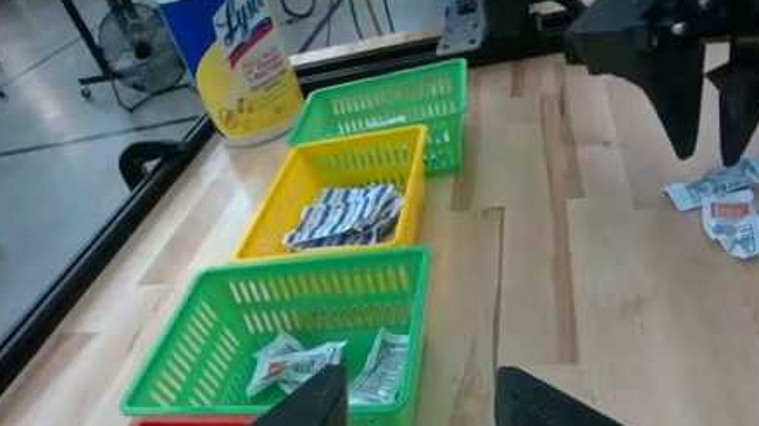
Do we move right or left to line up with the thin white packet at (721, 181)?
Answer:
Right
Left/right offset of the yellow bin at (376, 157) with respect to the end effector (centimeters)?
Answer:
Left by 0.8 cm
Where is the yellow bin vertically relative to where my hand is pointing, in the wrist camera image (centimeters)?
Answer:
Up by 0.3 cm
